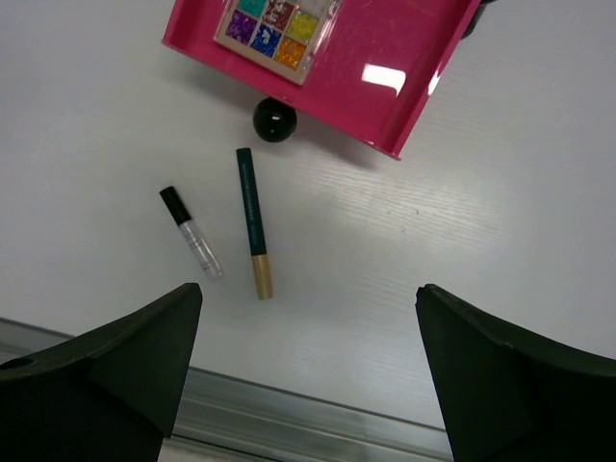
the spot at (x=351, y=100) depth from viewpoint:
0.268 metres.
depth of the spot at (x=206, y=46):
0.261 metres.
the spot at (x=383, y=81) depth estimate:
0.263 metres.
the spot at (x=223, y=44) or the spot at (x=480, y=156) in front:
The spot at (x=223, y=44).
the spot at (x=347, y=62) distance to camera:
0.262 metres.
